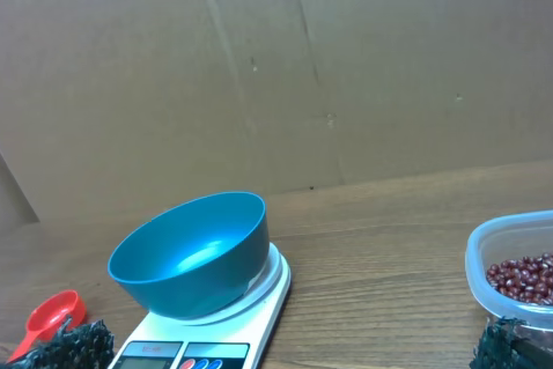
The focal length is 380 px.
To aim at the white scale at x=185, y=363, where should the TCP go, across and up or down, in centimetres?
left: 10.1, down: 19.8
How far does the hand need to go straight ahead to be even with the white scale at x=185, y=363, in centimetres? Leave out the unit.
17.6
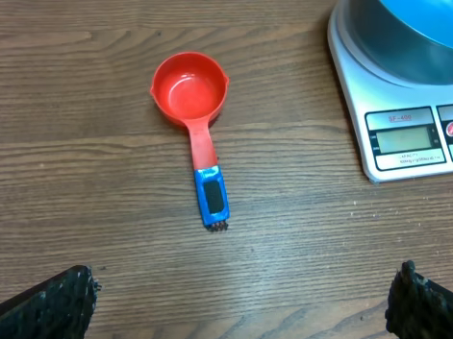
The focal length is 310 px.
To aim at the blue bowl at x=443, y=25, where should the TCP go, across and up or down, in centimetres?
right: 19.4, up: 6.9
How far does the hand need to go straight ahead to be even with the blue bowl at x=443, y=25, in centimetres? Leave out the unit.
26.8
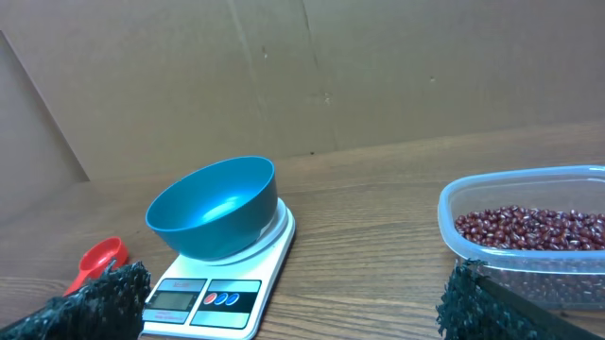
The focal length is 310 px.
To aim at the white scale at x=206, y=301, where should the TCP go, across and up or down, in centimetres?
left: 10.3, down: 19.9
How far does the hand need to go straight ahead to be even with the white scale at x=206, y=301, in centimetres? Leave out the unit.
17.0
